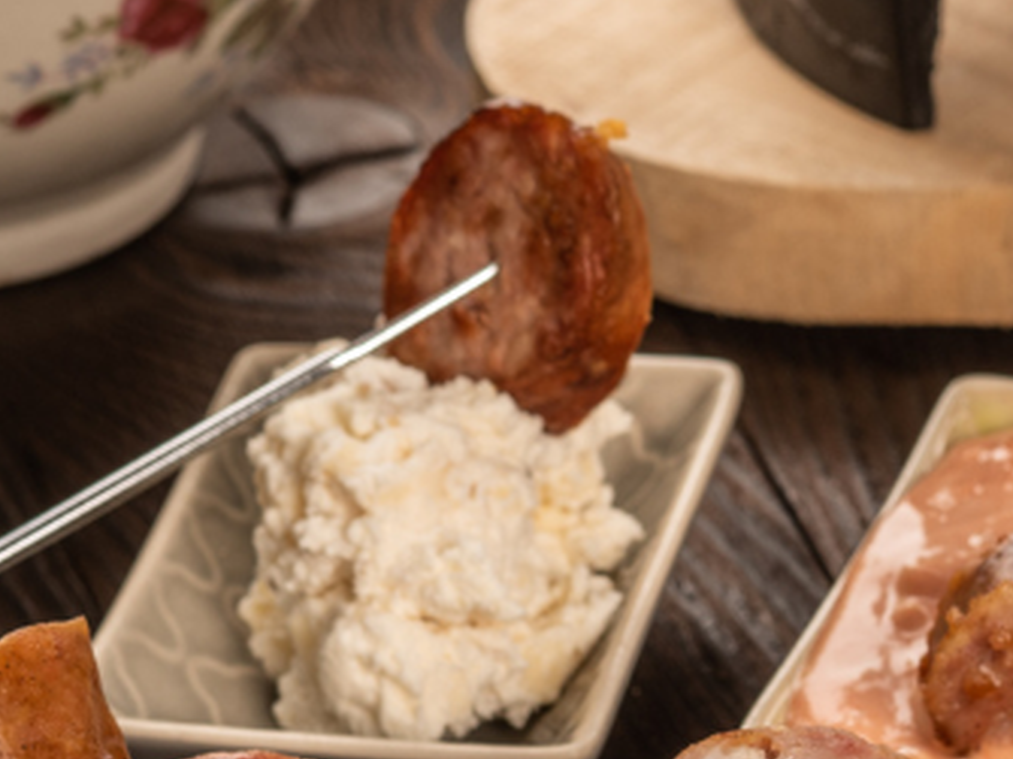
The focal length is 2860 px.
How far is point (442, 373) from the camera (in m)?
0.494
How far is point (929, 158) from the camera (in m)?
0.592
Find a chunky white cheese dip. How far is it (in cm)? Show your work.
Location: (427, 554)
Endpoints: (252, 639), (627, 427)
Span in pixels = √((627 - 252)² + (639 - 427)²) = 431 px
Physical span ≈ 7.2 cm
Depth = focal length · physical span / span in pixels = 2860 · 7.2 / 431 = 47.8 cm
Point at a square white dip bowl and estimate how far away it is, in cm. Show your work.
Location: (210, 570)
Endpoints: (101, 678), (693, 515)
Span in pixels = √((693 - 101)² + (678 - 515)²) = 614 px
Physical span ≈ 10.6 cm
Depth = focal length · physical span / span in pixels = 2860 · 10.6 / 614 = 49.4 cm
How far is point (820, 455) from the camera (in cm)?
56.5
